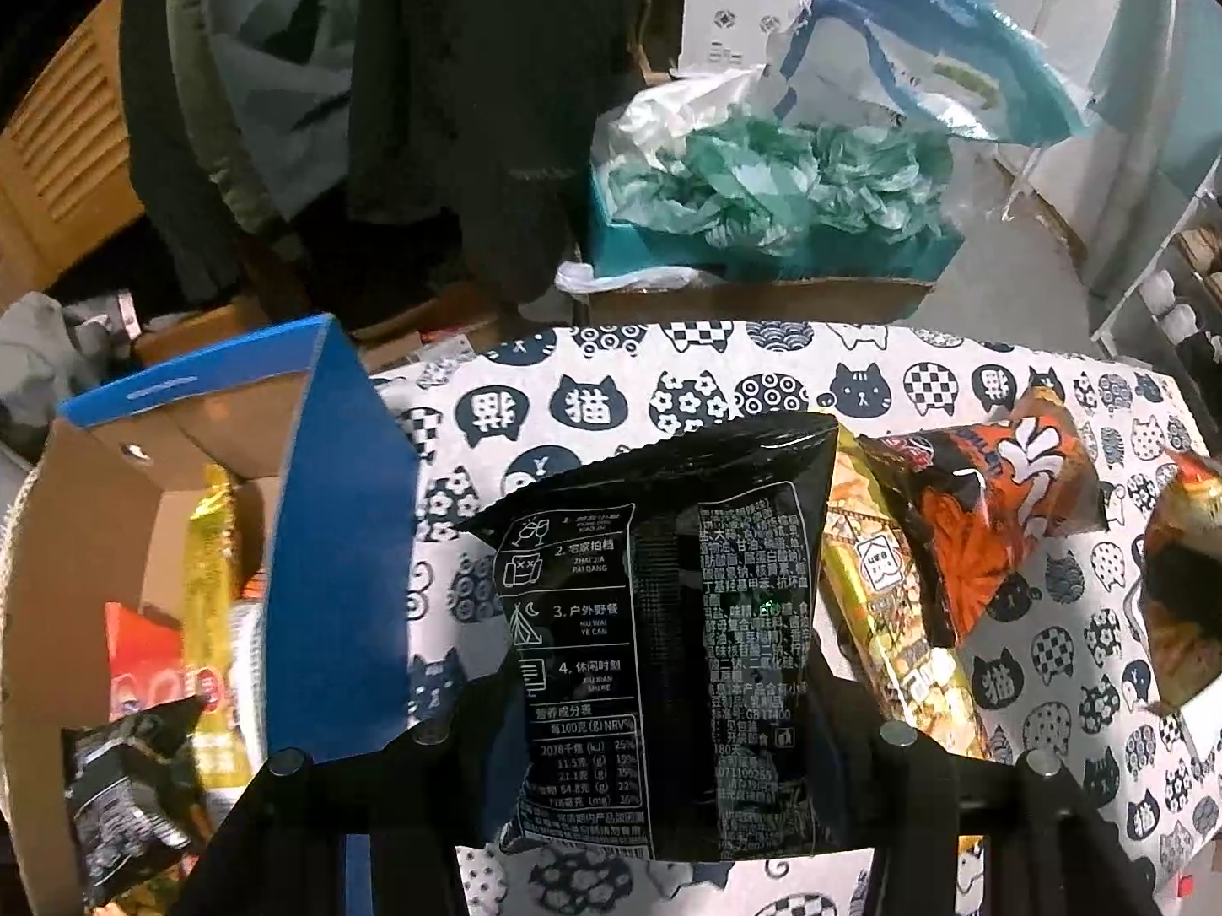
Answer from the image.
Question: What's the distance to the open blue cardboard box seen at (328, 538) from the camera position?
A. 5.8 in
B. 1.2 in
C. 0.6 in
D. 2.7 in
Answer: A

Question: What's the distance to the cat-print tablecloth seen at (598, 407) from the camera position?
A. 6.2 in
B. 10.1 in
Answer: B

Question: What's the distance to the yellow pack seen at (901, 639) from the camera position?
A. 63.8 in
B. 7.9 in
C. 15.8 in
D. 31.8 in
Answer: B

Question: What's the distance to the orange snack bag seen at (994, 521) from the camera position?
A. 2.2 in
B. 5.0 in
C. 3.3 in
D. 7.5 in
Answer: D

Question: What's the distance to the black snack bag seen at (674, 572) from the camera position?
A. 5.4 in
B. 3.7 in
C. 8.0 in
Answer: B

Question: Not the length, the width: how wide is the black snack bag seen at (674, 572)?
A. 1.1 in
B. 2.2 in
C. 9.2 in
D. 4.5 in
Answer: B

